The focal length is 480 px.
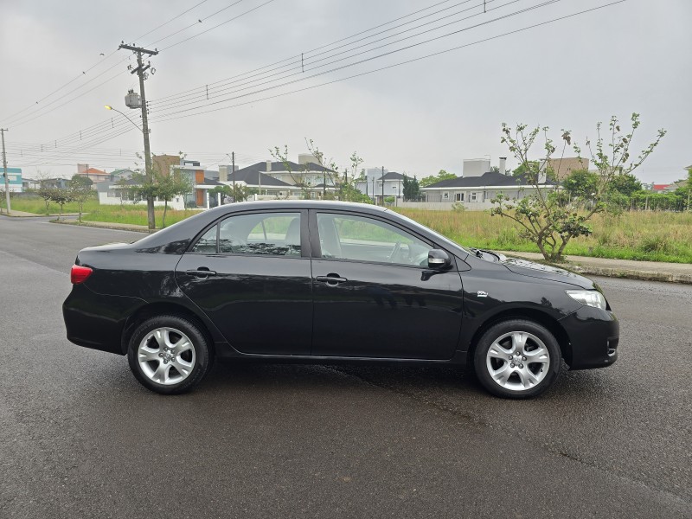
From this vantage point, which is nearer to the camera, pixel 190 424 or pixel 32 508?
pixel 32 508

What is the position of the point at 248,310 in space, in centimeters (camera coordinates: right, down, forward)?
(-79, 42, 393)

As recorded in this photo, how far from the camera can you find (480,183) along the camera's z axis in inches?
2445

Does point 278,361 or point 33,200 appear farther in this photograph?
point 33,200

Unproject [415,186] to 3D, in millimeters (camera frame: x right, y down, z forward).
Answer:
(10717, -11250, 74312)

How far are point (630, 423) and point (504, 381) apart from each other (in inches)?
35.3

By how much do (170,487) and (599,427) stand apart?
289cm

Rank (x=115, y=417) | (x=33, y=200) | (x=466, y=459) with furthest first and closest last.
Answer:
(x=33, y=200)
(x=115, y=417)
(x=466, y=459)

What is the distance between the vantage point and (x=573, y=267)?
1103cm

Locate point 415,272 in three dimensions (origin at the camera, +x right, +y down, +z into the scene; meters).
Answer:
(0.56, 0.10, 3.89)

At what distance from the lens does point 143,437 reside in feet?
10.8

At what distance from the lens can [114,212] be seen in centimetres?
4134

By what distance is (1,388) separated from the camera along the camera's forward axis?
4.14 metres

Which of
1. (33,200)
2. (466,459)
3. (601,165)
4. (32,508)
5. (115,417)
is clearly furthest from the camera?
(33,200)

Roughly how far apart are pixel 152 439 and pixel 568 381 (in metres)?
3.46

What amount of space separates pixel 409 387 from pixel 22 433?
292 cm

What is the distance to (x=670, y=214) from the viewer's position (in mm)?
18703

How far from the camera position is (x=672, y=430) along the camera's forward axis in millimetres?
3395

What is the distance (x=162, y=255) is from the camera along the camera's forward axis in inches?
159

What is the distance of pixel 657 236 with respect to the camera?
13234 mm

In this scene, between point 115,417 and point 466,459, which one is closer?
point 466,459

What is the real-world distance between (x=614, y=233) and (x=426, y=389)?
1248 cm

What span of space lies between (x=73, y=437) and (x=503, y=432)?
9.70 feet
